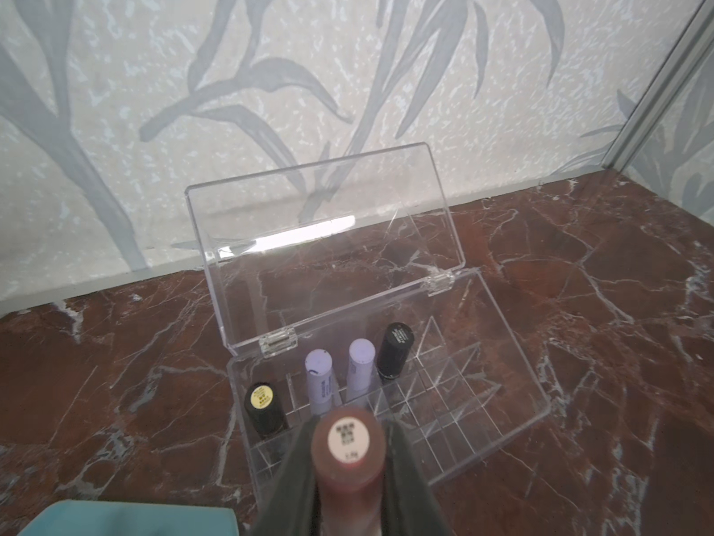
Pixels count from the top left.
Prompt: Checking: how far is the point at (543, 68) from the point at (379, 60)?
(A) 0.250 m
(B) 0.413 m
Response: (A) 0.250 m

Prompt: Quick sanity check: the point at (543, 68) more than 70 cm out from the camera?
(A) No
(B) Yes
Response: (A) No

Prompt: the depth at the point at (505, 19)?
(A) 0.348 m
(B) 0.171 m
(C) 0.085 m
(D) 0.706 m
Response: (A) 0.348 m

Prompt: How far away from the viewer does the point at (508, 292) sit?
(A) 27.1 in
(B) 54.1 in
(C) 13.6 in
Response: (C) 13.6 in

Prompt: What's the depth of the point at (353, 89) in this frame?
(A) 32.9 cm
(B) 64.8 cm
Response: (A) 32.9 cm

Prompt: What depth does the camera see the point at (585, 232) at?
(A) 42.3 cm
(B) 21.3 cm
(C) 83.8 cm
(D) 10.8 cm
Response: (A) 42.3 cm

